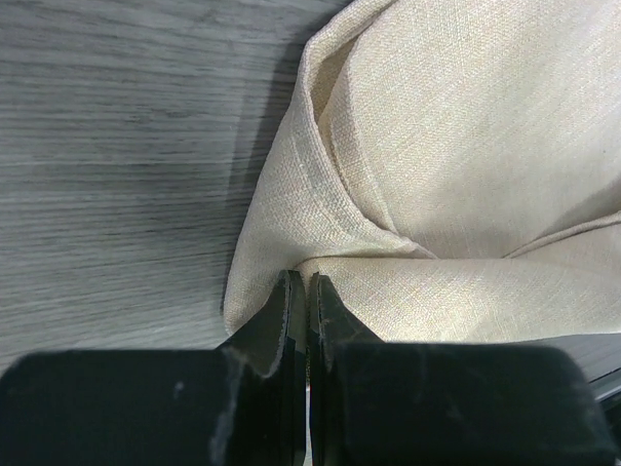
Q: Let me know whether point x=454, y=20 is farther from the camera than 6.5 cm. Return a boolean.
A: true
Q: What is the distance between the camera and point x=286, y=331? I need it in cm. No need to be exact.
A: about 9 cm
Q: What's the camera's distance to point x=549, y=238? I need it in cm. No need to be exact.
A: about 22 cm
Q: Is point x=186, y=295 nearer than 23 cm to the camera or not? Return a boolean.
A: true
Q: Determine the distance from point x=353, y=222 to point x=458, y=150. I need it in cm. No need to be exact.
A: about 6 cm
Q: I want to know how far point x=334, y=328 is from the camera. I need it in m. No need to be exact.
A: about 0.09 m
